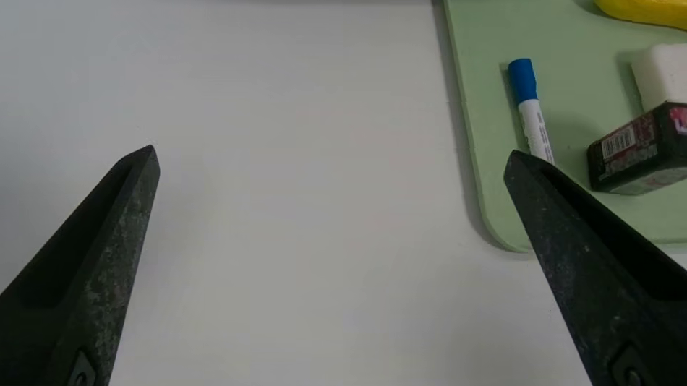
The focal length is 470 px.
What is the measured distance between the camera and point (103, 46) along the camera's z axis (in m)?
0.351

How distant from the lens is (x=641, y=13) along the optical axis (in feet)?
1.410

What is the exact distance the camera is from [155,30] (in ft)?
1.191

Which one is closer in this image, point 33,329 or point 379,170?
point 33,329

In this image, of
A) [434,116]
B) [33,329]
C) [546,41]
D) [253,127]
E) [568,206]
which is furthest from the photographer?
[546,41]

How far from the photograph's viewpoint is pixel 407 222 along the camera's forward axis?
35.4cm

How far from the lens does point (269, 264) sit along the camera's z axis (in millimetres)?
326

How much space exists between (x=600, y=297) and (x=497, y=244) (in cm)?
27.9

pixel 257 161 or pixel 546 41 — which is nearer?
pixel 257 161

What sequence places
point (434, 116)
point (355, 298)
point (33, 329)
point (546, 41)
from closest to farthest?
point (33, 329) → point (355, 298) → point (434, 116) → point (546, 41)

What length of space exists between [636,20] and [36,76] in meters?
0.515

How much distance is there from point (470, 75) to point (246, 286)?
0.251 metres

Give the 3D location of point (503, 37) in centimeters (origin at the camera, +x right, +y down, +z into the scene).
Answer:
(13.8, -13.6, 41.8)

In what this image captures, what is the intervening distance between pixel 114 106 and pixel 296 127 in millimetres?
141

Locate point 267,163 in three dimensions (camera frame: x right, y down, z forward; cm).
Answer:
(-5.8, -2.2, 34.7)

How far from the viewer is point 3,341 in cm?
6.4

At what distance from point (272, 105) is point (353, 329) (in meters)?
0.178

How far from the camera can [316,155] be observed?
0.357 meters

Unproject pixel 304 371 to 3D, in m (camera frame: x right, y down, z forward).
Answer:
(-0.026, 0.118, 0.311)

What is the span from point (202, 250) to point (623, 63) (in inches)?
15.47

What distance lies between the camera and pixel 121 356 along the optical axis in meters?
0.292

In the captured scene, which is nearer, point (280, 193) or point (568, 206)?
point (568, 206)

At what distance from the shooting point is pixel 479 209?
1.203 feet
